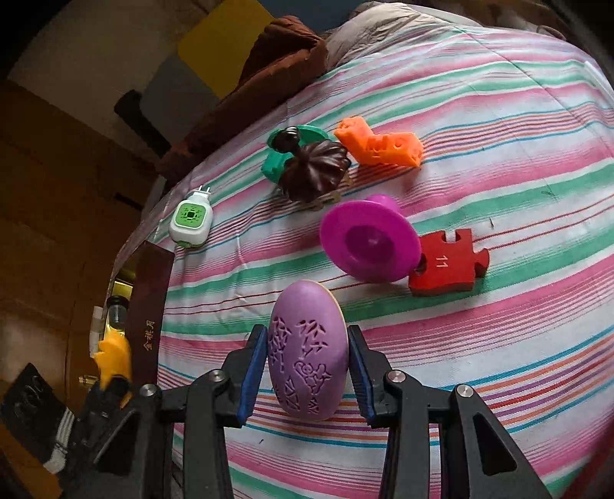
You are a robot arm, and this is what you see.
[request] How much extra distance from the camera does point column 154, row 143 have compared with point column 441, row 212?
[A] 16.1in
[B] 31.9in
[reply] B
[request] Is point column 448, row 236 more in the foreground than point column 258, row 278?
[A] Yes
[B] No
[reply] A
[request] What's the camera depth reading for point column 276, row 362?
[A] 2.7in
[B] 6.6in
[C] 4.2in
[reply] C
